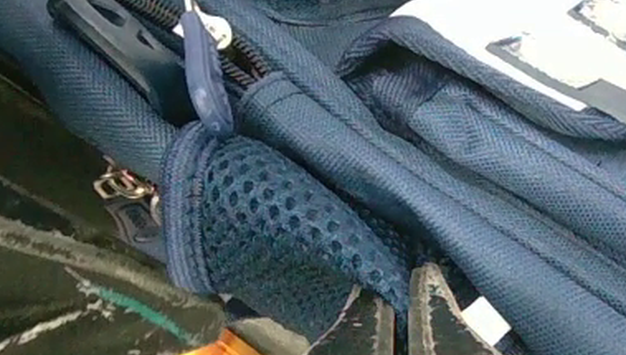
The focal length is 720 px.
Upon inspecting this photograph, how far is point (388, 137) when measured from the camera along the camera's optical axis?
14.7 centimetres

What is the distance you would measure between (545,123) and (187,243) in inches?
3.07

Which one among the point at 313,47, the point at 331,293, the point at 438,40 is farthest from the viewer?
the point at 313,47

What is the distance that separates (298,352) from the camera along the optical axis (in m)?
0.331

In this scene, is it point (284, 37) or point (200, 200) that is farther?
point (284, 37)

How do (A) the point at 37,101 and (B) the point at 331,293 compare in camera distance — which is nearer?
(B) the point at 331,293

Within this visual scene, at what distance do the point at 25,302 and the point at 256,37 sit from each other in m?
0.071

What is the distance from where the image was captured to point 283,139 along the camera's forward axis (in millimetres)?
145

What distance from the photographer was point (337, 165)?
0.142m

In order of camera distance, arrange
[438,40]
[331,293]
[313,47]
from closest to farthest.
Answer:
1. [331,293]
2. [438,40]
3. [313,47]

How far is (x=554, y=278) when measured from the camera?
13.3cm

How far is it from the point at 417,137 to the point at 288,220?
1.47 inches

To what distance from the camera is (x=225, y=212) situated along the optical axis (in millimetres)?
133

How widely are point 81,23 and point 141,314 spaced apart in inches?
2.38

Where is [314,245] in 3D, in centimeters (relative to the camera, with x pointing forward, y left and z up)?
(12.5, -0.1, -1.2)

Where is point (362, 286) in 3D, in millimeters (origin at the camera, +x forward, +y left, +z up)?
(124, -9, -19)

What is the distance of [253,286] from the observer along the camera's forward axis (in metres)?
0.142

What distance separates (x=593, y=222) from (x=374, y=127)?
1.91 inches

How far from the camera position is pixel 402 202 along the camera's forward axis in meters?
0.138

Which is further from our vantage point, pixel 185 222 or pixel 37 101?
pixel 37 101

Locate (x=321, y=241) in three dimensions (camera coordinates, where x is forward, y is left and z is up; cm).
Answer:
(12.5, -0.2, -1.1)

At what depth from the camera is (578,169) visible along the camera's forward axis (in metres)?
0.141

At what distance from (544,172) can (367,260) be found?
42mm
